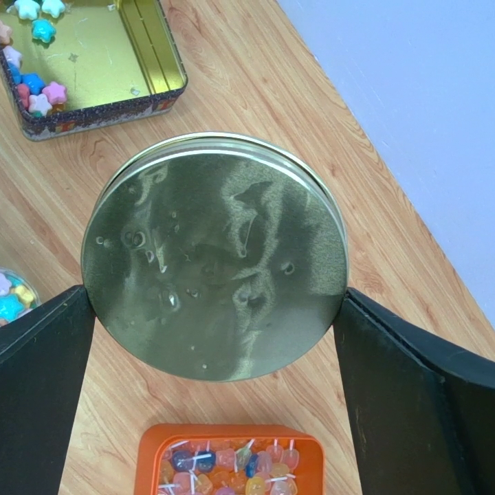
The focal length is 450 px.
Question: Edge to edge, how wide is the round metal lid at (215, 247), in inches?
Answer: 3.1 inches

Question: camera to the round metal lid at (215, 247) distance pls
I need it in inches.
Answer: 5.1 inches

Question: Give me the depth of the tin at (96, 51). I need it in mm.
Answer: 485 millimeters

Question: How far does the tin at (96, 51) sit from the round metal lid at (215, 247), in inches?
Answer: 17.0 inches

